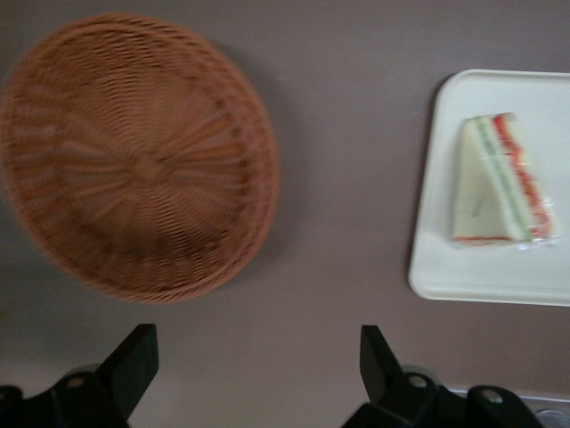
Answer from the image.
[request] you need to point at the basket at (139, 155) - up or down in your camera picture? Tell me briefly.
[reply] Shift up, then it points at the basket.
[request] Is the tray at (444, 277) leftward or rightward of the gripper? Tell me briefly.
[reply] Right, I think.
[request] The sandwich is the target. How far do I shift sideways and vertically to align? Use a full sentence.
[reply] The move is 233 mm to the right and 56 mm up.
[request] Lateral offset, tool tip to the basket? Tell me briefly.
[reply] My estimate is 153 mm to the left.
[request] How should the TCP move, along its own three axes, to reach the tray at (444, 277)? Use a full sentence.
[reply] Move the gripper 210 mm to the right, 65 mm down and 257 mm forward.
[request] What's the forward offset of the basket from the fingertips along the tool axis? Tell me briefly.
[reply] 241 mm from the fingertips.
